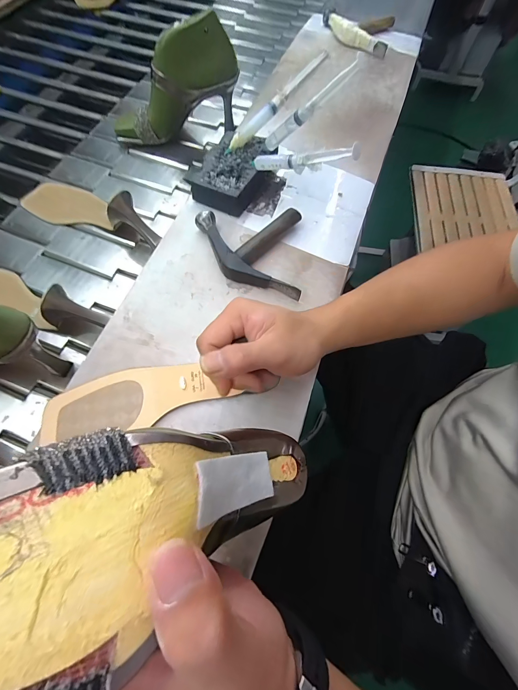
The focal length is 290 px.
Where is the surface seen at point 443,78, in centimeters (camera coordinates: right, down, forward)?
(110.5, -160.2, 175.2)

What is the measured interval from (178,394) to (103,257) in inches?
11.03

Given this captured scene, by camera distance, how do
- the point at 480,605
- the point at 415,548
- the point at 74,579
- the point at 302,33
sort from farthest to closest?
the point at 302,33 → the point at 415,548 → the point at 480,605 → the point at 74,579

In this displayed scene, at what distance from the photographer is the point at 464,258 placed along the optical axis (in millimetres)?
313

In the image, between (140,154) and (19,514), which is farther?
(140,154)

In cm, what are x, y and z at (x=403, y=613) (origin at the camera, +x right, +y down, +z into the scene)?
(17.4, 32.4, 35.2)

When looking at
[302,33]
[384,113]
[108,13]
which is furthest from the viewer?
[108,13]

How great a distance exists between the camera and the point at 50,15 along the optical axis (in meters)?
0.77

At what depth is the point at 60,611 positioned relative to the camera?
0.09 meters

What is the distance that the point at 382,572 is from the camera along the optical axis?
1.288ft

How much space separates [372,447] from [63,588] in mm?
482

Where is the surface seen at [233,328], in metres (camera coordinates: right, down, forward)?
(-0.021, -0.014, 0.247)

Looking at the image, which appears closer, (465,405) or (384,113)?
(465,405)

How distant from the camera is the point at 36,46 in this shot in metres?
0.71

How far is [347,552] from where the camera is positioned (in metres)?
0.41

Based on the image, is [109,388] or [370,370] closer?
[109,388]

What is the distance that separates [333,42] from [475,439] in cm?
78.2

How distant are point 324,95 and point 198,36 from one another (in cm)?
27.6

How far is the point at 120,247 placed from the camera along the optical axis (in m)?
0.46

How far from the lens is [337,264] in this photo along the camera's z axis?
391 mm

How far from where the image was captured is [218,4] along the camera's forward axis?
0.81m

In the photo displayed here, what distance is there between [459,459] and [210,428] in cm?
26.2

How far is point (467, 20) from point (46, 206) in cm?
230.6
